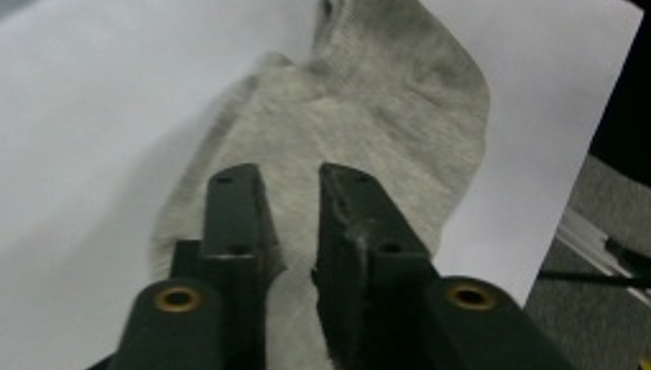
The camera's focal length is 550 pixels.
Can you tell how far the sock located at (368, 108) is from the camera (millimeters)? Around 196 mm
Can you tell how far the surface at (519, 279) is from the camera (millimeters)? Around 201 mm
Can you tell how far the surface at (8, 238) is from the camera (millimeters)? Around 137 mm
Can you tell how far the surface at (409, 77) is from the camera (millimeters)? Around 207 mm
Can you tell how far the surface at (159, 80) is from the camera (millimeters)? Around 183 mm
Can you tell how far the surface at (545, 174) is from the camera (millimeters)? Around 232 mm
